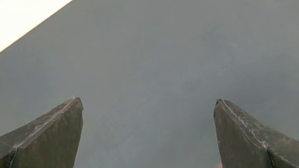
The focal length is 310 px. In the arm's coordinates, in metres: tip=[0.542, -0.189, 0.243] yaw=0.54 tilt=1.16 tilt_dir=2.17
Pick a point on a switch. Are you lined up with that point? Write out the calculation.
Switch: pixel (221, 18)
Where the gripper would land, going straight down: (176, 132)
Offset right in the picture ≈ 0.052 m
Offset up in the picture ≈ 0.118 m
Picture right, in the arm's axes = (cos(yaw), sin(yaw)) = (cos(0.54), sin(0.54)) = (0.858, 0.514)
Picture up, in the arm's axes = (-sin(yaw), cos(yaw)) = (-0.514, 0.858)
Move = offset right × picture right + offset up × picture up = 0.052 × (0.858, 0.514) + 0.118 × (-0.514, 0.858) = (-0.016, 0.128) m
New position = tip + move = (0.542, -0.189) + (-0.016, 0.128) = (0.526, -0.061) m
Distance to move = √((-0.016)² + 0.128²) = 0.129 m
Lined up (within 0.02 m)? 0.129 ≥ 0.02, so no
